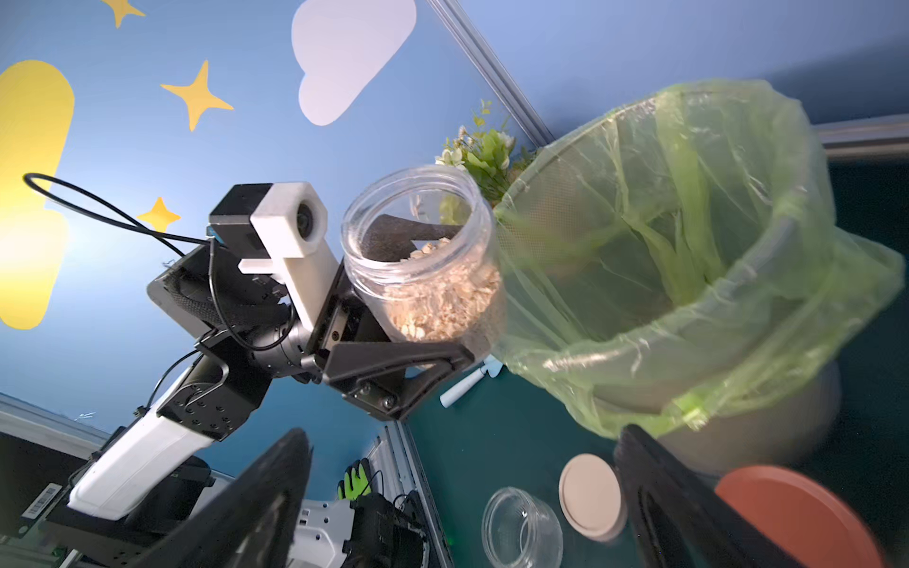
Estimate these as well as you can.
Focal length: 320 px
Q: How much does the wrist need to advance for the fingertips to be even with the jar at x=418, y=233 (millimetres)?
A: 116 mm.
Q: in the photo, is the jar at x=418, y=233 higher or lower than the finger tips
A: Higher.
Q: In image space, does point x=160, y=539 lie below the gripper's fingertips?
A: Yes.
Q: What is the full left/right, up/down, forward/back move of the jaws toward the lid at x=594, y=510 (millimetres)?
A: 160 mm to the right, then 313 mm down, then 151 mm forward.
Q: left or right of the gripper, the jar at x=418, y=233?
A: Left.
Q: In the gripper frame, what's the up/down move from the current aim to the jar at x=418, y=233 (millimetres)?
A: 19 mm up.
